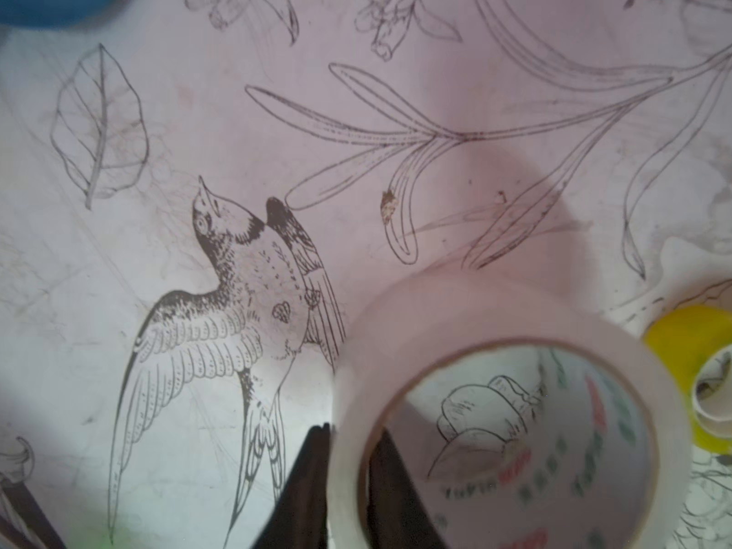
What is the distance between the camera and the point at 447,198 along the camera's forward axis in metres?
0.11

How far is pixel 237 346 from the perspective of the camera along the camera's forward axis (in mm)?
117

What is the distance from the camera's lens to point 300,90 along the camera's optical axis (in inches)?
4.04

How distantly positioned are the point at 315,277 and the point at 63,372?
10.4 centimetres

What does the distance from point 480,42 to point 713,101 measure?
8.6 centimetres

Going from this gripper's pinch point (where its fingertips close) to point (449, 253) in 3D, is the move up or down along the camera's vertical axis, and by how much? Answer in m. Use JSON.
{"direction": "up", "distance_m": 0.056}

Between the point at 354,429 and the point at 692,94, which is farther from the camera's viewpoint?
the point at 692,94

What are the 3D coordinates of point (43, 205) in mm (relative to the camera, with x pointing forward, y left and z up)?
(103, 114, 23)

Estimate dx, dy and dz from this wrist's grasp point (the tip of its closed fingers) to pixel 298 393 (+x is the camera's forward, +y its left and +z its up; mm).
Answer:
(26, 23, 5)

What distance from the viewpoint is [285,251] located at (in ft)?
0.37

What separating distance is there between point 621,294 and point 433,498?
0.11 meters

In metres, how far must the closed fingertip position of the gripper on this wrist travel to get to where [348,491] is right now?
0.03

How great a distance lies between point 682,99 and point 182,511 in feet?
0.80

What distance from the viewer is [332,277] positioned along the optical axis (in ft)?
0.38

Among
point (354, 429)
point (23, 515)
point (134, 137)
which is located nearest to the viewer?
point (354, 429)

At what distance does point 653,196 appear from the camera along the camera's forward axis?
0.12 metres

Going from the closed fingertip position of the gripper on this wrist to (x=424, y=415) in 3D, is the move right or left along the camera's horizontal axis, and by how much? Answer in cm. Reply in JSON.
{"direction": "right", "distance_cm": 2.8}

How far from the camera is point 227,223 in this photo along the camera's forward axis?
0.11 metres

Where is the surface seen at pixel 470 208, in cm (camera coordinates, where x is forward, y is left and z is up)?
(11.4, -3.8, 2.3)

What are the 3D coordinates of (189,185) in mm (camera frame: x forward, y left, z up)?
(105, 62, 30)

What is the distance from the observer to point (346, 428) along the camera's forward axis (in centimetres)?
7.0

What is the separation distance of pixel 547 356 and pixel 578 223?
0.159 ft

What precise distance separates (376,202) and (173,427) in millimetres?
116

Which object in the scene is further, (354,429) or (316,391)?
(316,391)

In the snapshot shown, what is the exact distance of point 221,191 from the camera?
10.6 centimetres

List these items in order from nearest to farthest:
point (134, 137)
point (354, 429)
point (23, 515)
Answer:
point (354, 429) < point (134, 137) < point (23, 515)

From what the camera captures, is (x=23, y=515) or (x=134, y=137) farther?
(x=23, y=515)
